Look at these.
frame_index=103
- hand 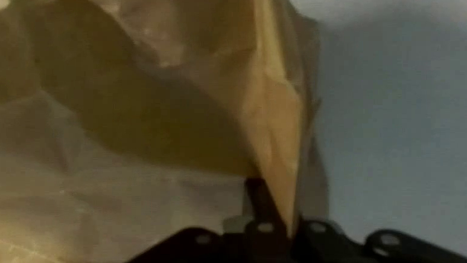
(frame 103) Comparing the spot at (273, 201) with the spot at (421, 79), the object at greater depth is the spot at (421, 79).
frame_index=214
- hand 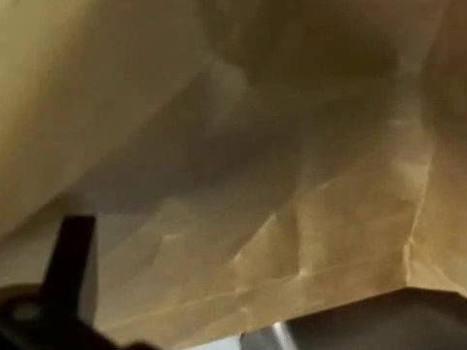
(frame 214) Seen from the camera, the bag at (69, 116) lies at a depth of 148 millimeters.
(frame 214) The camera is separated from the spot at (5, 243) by 158 millimeters.
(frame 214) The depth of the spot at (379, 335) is 273 millimeters.
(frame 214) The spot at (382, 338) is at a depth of 273 millimeters.
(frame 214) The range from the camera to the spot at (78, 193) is 161 millimeters.
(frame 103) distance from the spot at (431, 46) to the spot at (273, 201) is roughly 87 millimeters
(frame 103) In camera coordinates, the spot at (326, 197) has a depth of 204 millimeters.
